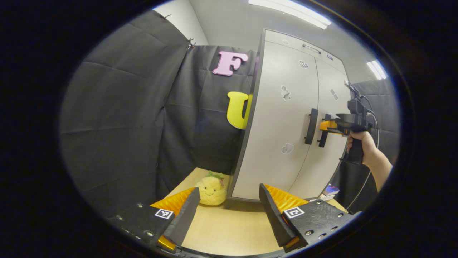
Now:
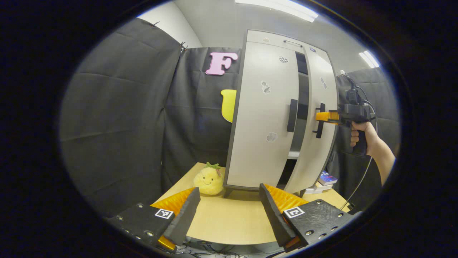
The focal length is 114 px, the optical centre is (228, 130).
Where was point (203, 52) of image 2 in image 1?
[212, 51]
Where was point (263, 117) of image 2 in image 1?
[280, 125]
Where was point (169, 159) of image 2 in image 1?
[165, 162]
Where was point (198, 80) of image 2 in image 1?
[204, 79]
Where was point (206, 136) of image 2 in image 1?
[208, 140]
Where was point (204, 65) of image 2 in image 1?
[212, 64]
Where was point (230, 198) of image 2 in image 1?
[233, 209]
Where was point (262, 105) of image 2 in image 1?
[280, 112]
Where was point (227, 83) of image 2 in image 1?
[235, 85]
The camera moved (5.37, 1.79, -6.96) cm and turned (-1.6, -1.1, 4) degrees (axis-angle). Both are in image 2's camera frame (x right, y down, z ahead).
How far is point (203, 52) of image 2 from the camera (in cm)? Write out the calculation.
In image 1: (212, 51)
Lens distortion: too large to triangulate
Depth by eye ~ 97.1 cm
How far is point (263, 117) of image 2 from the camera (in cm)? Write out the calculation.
In image 1: (280, 125)
Lens distortion: too large to triangulate
Depth by eye ~ 45.9 cm
